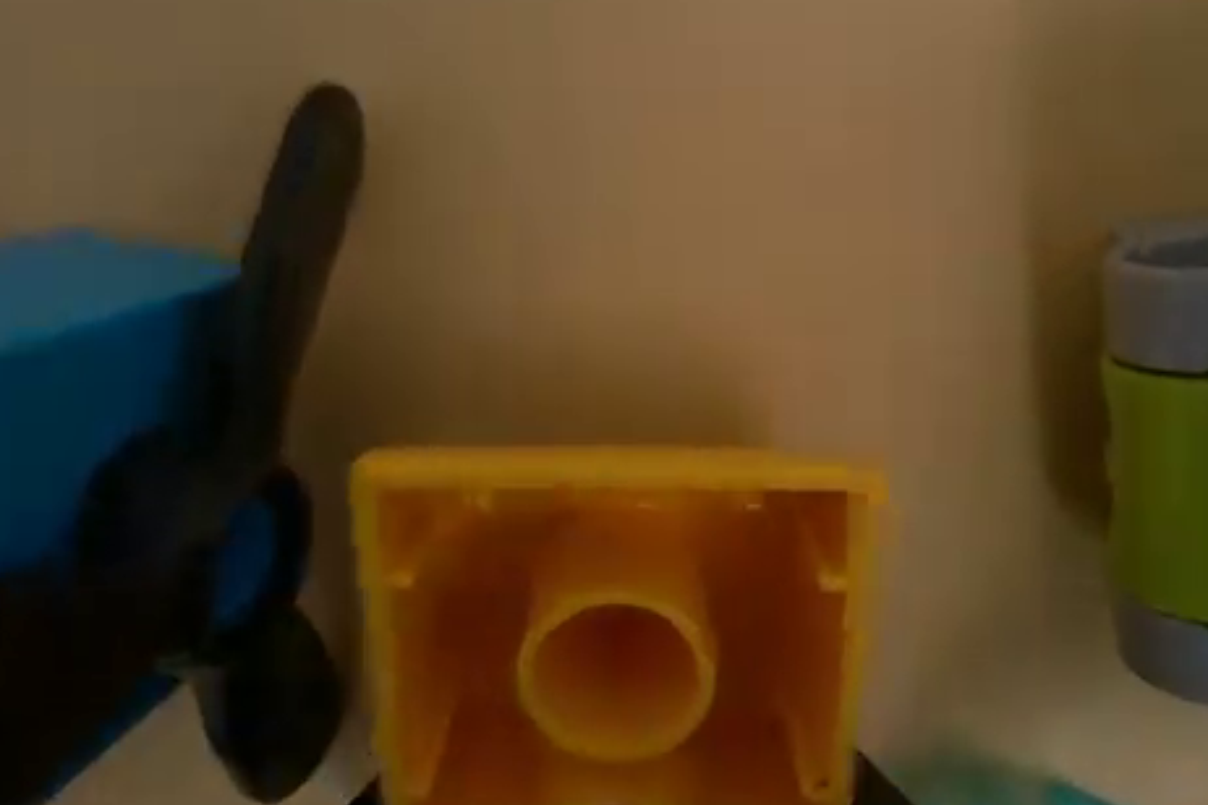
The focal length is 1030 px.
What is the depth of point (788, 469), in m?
0.063
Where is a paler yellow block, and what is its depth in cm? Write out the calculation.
Position in the image: (615, 631)
Endpoints: (377, 748), (851, 748)
Apparent span = 851 − 377 = 474 px
Actual span ≈ 3.2 cm
Distance = focal length × actual span / apparent span = 1030 × 3.2 / 474 = 7.0 cm
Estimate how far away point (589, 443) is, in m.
0.086
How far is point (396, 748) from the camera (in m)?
0.070
